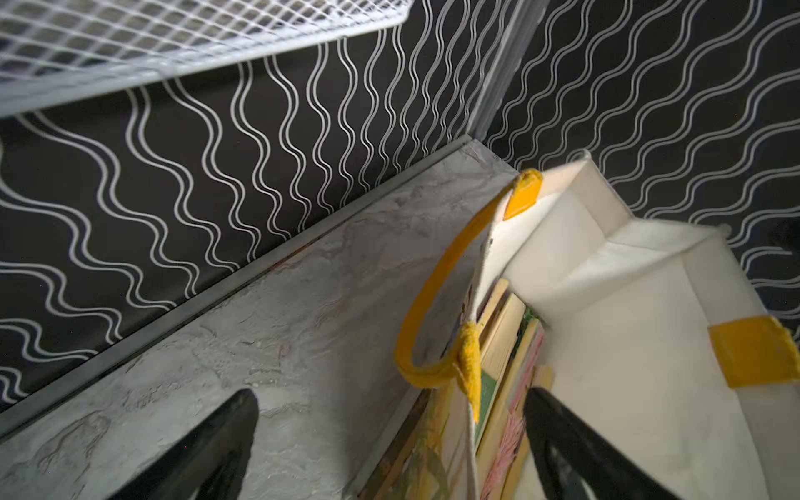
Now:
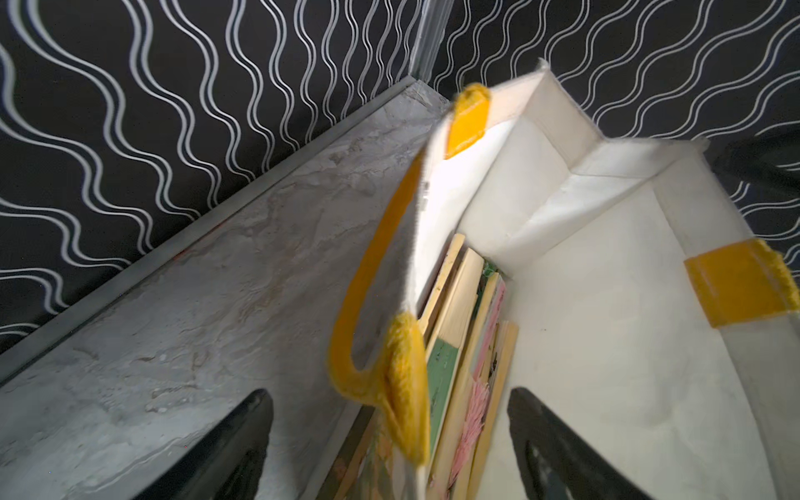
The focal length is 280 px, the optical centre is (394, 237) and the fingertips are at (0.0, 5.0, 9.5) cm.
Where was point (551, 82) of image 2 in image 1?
[592, 168]
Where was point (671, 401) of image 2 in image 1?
[691, 451]
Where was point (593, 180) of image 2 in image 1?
[627, 248]
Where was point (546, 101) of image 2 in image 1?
[587, 182]
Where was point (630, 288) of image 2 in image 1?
[659, 347]
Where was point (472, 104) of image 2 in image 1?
[528, 183]
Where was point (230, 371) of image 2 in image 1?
[305, 365]
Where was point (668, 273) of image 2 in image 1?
[692, 337]
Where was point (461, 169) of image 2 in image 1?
[513, 227]
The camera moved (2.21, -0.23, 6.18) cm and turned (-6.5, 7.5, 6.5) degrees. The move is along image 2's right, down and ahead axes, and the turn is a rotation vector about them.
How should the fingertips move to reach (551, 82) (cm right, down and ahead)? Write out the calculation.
Match in image 1: (592, 168)
Lens distortion: small, but non-square pixels can throw off triangulation
Depth by eye ≈ 19.6 cm
Right of the camera ≈ 11.0 cm
Down from the camera ≈ -10.2 cm
From the fingertips = (right, down, depth) - fingertips = (11.0, -10.2, 19.6) - (0.0, 5.0, 9.5) = (11.0, -15.2, 10.1) cm
Between the fingers? no
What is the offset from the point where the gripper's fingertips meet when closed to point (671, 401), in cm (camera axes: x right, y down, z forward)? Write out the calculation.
Match in image 1: (691, 451)
Lens distortion: small
Corrected for the turn = (691, 451) rotated by (6.5, -7.5, -6.5) degrees = (623, 358)
Shift in x = 623 - 671 = -48 px
Pixels from centre = 623 - 394 = 229 px
Depth = (focal length * move right - pixels from centre * move ahead) / shift = (280 * 2.21 - 229 * 6.18) / (-48) = (618.8 - 1415.22) / (-48) = -796.42 / (-48) = 16.6 cm
Right of the camera ≈ 16.5 cm
Down from the camera ≈ 9.1 cm
From the fingertips = (right, down, depth) - fingertips = (16.5, 9.1, 16.6) - (0.0, 5.0, 9.5) = (16.5, 4.1, 7.1) cm
Between the fingers? no
